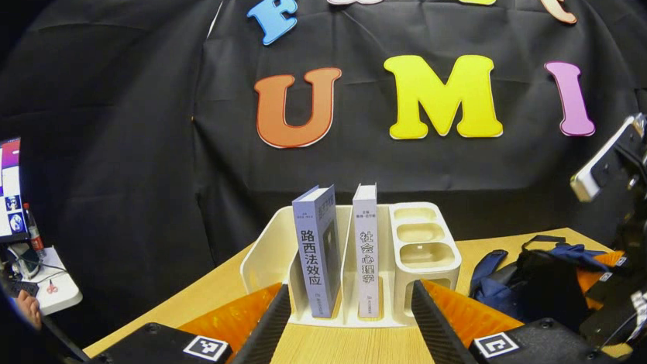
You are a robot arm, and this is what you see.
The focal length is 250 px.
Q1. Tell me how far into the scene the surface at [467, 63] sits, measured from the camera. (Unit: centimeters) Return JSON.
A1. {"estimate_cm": 57.6}

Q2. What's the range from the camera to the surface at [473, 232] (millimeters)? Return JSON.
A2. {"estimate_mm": 632}

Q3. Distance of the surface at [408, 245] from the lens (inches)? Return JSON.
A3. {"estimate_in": 14.0}

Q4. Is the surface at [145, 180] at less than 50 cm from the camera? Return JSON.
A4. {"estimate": false}

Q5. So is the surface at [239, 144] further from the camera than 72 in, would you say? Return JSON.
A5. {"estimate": false}

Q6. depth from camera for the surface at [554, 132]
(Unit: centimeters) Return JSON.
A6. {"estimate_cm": 47.9}

